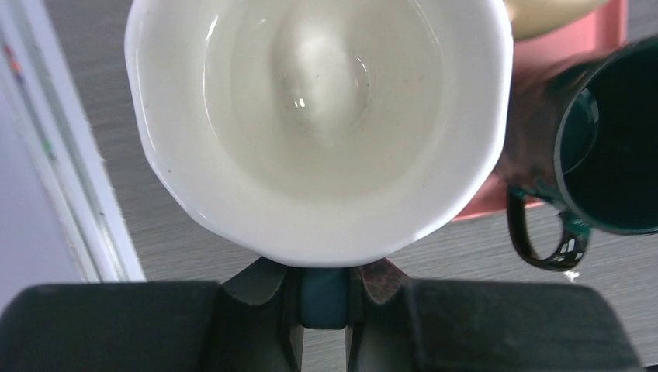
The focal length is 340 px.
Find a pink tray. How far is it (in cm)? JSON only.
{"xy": [597, 32], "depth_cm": 21.6}
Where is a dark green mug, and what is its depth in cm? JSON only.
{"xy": [579, 160], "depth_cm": 22.5}
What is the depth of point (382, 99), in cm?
10.3
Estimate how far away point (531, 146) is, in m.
0.165
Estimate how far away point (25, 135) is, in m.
0.230
